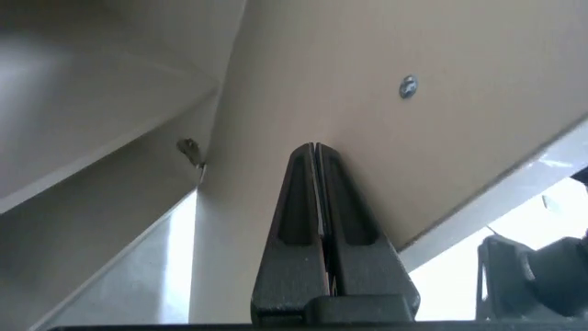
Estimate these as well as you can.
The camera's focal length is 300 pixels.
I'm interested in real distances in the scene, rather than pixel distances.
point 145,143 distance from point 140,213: 6.4in
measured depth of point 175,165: 26.0in
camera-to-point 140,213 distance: 22.7in
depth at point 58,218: 20.0in
